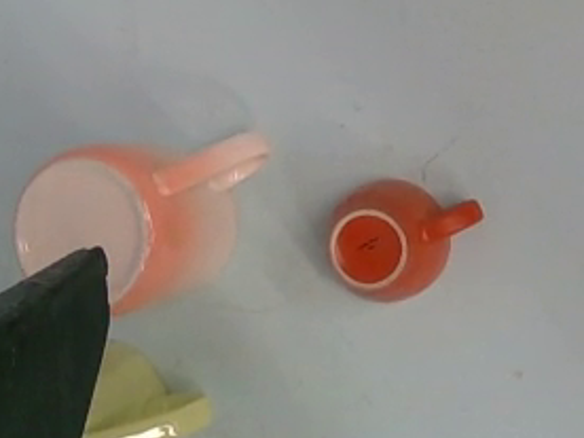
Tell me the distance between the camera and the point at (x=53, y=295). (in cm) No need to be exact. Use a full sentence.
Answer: The distance from the camera to the point at (x=53, y=295) is 13 centimetres.
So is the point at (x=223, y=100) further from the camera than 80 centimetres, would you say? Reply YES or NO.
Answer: NO
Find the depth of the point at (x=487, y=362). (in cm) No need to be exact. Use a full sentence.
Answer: The camera's distance to the point at (x=487, y=362) comes out to 43 centimetres.
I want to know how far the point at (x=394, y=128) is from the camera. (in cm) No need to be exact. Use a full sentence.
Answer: The point at (x=394, y=128) has a depth from the camera of 44 centimetres.
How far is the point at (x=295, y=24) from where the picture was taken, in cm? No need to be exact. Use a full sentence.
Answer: Along the camera's viewing axis, the point at (x=295, y=24) is 45 centimetres out.
